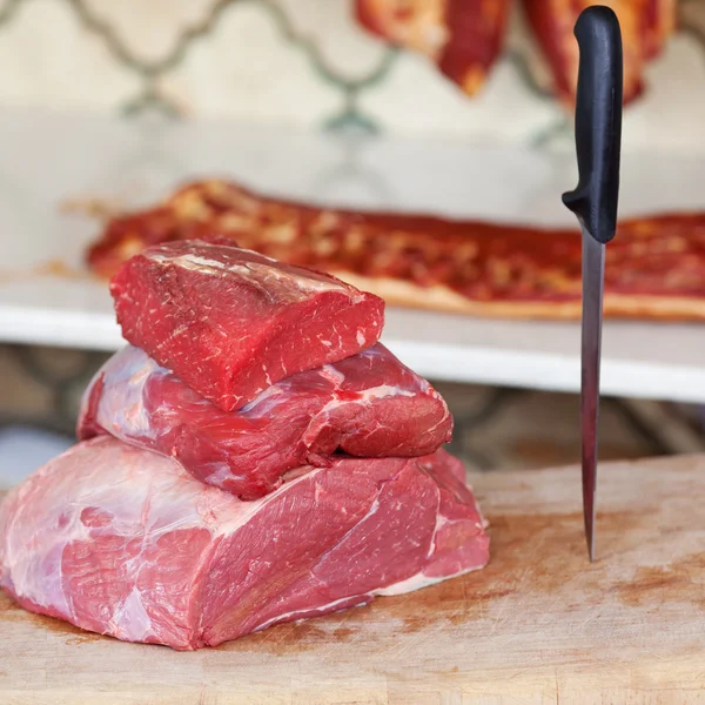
longest side of the raw meat near (268, 421) (cm) = 19.9
longest extent of the metal knife blade near (590, 371) (cm) = 18.7
est. distance the metal knife blade near (590, 371) to the top piece of raw beef near (237, 316) (cm) = 21.8
